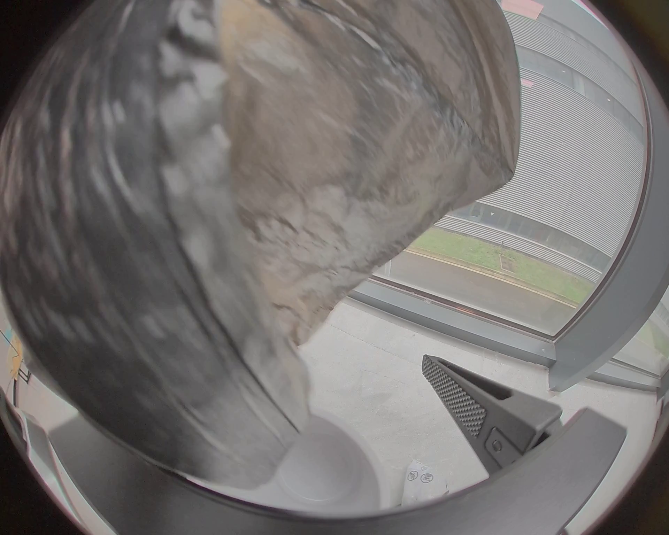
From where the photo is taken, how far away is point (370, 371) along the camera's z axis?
0.42 m

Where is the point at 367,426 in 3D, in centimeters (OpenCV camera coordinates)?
(7.6, 34.9, 32.0)

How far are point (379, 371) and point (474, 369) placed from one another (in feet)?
0.87

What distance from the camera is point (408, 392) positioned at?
0.36 m

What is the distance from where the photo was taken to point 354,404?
362 millimetres

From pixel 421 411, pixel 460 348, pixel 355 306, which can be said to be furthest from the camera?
pixel 355 306

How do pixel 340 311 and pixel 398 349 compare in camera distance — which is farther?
pixel 340 311

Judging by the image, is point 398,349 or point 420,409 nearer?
point 420,409

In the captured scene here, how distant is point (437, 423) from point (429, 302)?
0.33 m

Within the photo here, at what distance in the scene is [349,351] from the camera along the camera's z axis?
0.47 m

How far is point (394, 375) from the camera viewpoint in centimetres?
40.1

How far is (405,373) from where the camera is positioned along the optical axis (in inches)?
15.72

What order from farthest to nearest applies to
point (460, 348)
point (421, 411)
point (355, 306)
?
point (355, 306) → point (460, 348) → point (421, 411)

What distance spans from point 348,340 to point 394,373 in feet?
0.50

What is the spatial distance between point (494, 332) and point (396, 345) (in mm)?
291

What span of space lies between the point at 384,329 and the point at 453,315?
8.14 inches

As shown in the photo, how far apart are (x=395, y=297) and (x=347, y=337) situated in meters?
0.19

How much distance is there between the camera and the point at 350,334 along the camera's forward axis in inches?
19.88

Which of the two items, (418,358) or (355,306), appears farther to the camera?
(355,306)

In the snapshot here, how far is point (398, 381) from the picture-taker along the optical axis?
387mm

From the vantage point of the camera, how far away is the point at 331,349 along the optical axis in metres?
0.47

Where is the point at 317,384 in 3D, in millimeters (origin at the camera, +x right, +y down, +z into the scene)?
(-41, 289, 407)

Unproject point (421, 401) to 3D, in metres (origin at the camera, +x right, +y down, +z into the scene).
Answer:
(0.207, 0.314, 0.342)
